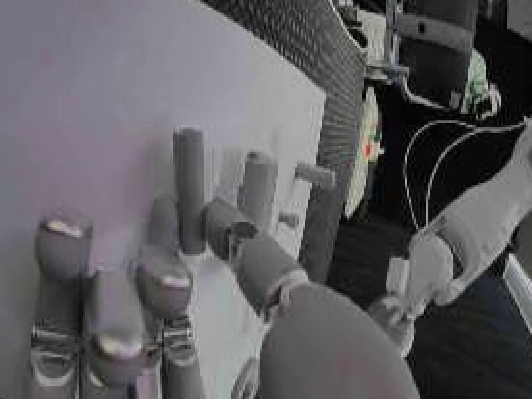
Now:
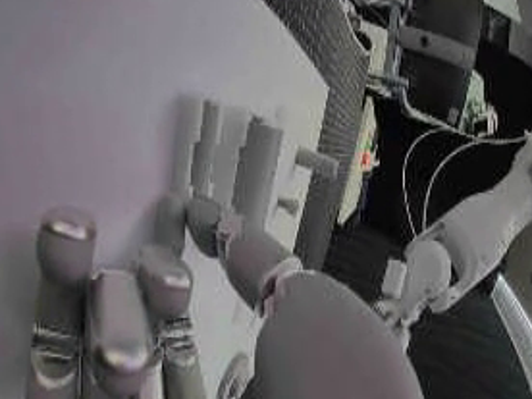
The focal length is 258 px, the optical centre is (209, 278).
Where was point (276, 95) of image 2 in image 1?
[272, 119]
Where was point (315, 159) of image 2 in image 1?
[313, 171]
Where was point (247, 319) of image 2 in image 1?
[256, 326]
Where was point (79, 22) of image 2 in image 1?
[88, 104]
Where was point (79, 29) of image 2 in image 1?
[89, 111]
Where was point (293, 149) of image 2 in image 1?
[292, 164]
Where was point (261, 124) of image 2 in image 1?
[256, 157]
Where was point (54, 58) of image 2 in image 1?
[70, 142]
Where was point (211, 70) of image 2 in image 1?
[208, 115]
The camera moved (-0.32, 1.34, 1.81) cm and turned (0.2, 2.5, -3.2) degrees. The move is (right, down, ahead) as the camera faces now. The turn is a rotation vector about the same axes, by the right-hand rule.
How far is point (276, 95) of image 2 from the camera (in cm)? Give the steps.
In image 1: (272, 119)
Lens distortion: too large to triangulate
Estimated depth ≈ 18.4 cm
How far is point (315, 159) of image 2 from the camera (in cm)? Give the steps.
In image 1: (313, 171)
Lens distortion: too large to triangulate
Estimated depth ≈ 23.4 cm
